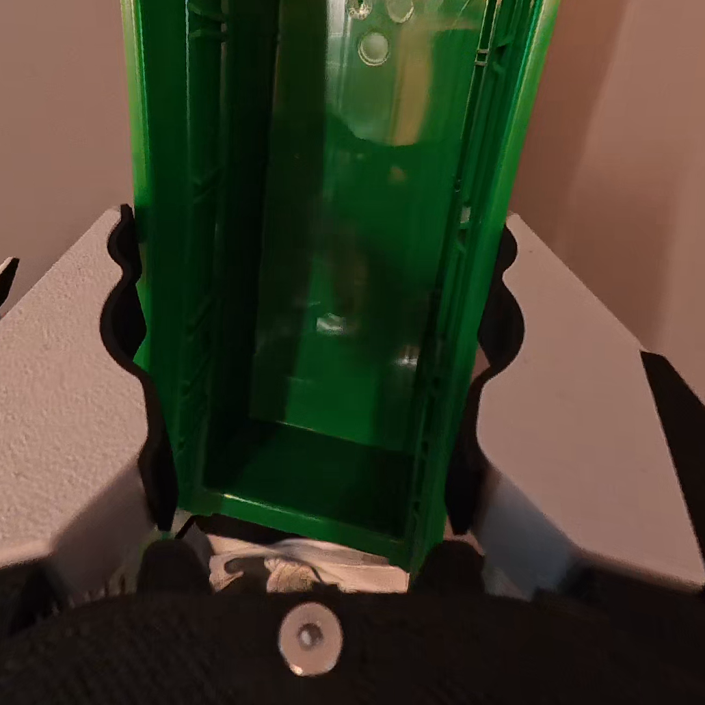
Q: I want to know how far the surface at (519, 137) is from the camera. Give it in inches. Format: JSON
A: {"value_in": 4.6}
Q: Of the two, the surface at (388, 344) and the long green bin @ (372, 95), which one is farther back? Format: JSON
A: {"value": "surface at (388, 344)"}
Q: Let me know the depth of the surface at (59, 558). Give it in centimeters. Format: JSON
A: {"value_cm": 6.4}
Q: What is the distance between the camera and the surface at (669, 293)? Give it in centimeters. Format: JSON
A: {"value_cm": 35.6}
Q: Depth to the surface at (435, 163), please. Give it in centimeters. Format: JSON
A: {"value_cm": 19.6}
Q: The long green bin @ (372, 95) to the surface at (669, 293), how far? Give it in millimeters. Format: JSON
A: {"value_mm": 257}
